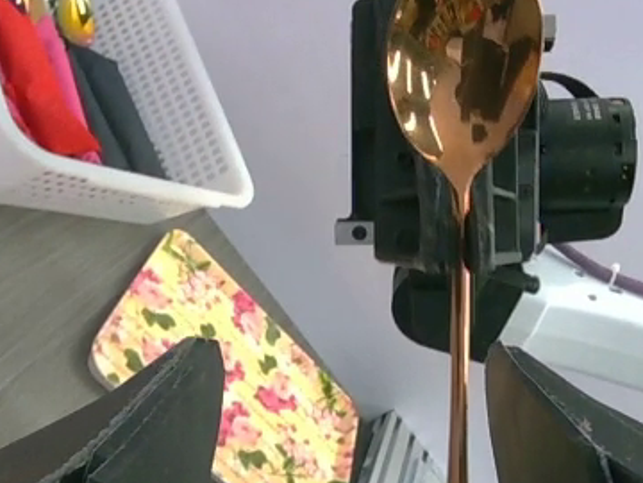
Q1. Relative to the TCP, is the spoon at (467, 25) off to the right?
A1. Yes.

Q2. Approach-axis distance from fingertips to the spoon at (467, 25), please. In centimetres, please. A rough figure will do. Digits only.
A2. 9

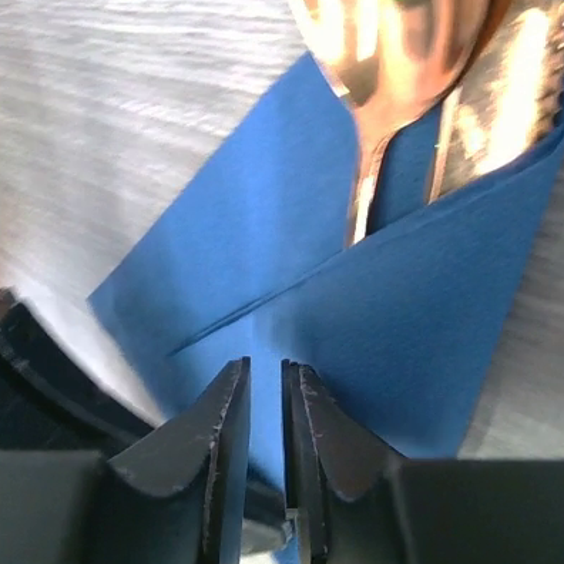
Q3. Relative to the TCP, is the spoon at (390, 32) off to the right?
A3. Yes.

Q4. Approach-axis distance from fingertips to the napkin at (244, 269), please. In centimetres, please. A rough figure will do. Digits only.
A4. 3

